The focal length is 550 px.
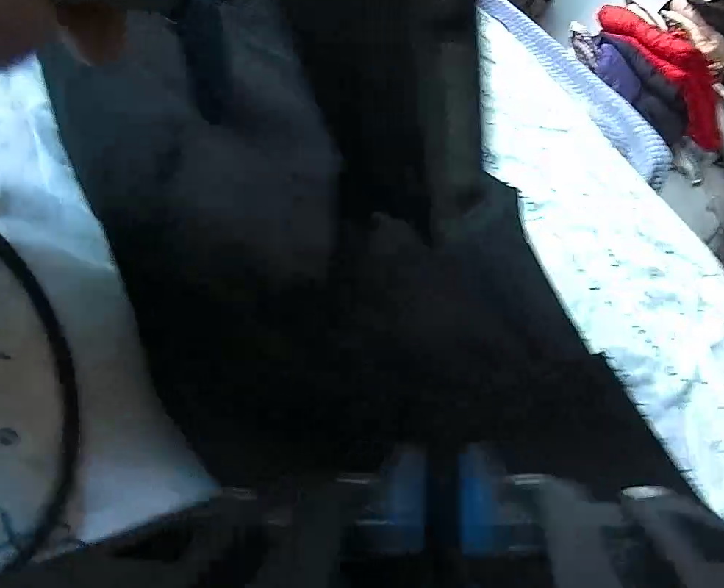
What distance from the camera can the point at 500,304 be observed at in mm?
264

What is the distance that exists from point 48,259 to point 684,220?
6.853 feet

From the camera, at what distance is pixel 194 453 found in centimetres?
15.6

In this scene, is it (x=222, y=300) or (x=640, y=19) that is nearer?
(x=222, y=300)

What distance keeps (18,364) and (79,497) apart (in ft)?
0.146

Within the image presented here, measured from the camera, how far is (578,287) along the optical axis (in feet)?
1.229

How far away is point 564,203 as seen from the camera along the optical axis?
1.573ft

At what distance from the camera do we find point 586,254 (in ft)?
1.407

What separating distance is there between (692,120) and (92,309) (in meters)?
2.132

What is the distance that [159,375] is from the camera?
6.54 inches

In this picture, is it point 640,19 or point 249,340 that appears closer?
point 249,340

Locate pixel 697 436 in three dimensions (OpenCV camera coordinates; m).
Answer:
(0.240, 0.101, 0.333)

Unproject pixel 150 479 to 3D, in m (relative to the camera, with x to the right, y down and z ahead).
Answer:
(-0.062, 0.051, 0.143)

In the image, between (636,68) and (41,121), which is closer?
(41,121)

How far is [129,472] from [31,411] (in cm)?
3.4

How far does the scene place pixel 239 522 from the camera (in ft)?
0.261

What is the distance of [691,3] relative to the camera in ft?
5.683

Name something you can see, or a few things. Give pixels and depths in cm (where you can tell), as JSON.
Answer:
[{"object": "sheet", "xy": [653, 311], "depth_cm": 43.3}, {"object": "red jacket", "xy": [667, 60], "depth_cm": 162.4}, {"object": "pants", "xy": [397, 333]}]
